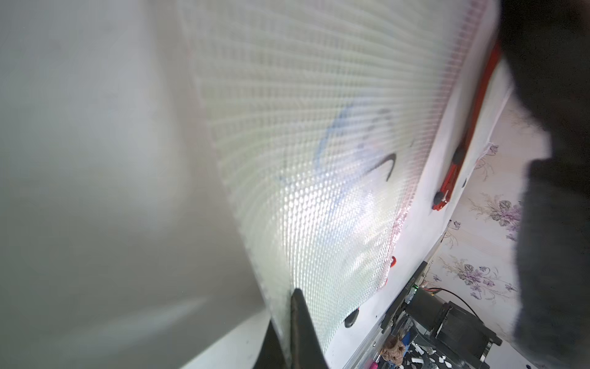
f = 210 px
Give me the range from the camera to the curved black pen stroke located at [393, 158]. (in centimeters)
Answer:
I'd estimate 11.1 centimeters.
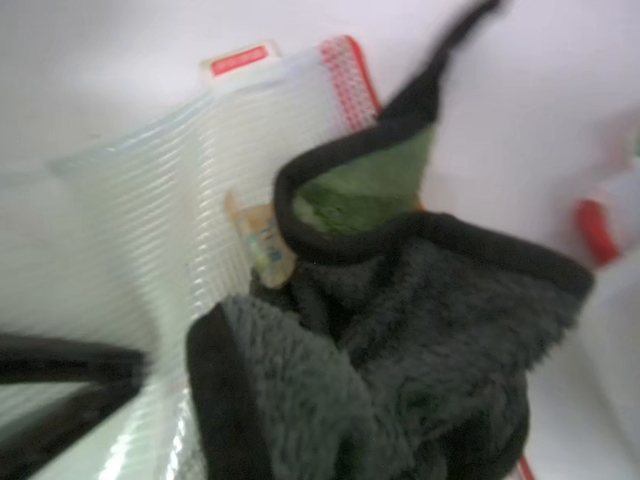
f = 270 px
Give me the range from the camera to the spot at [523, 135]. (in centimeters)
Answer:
I'd estimate 11.6 centimeters.
